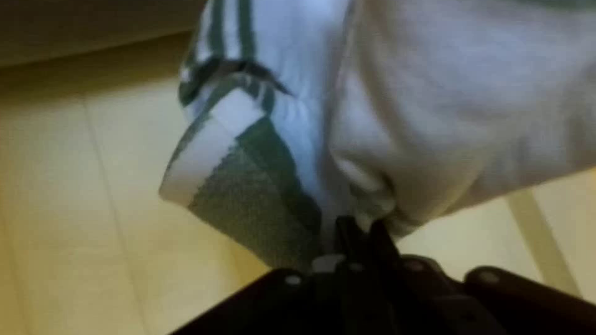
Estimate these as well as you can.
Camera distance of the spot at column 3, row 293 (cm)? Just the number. 34.0
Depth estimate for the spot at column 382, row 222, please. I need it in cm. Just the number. 15.7
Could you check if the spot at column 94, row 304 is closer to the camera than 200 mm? No
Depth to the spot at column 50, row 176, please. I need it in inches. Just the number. 14.5
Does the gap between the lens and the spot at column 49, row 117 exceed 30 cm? Yes
